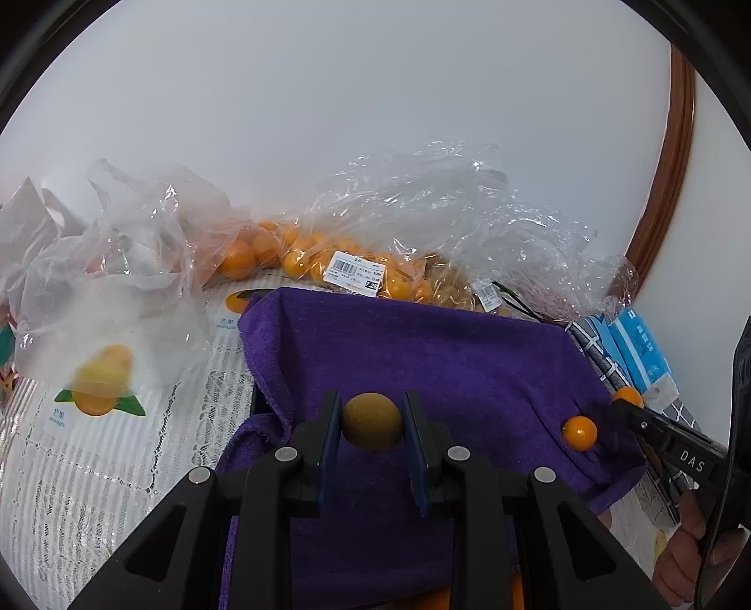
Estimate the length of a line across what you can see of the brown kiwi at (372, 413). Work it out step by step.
Physical span ≈ 2.4 cm
Endpoints: (372, 392), (372, 451)
Apparent span = 451 − 392 = 59 px
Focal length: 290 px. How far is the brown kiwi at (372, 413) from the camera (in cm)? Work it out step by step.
Distance = focal length × physical span / apparent span = 290 × 2.4 / 59 = 11.8 cm
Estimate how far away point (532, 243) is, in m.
0.38
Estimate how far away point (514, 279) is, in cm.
34.8
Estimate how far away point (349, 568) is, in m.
0.11
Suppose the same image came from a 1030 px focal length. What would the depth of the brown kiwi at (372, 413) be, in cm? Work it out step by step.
Distance = focal length × physical span / apparent span = 1030 × 2.4 / 59 = 41.9 cm
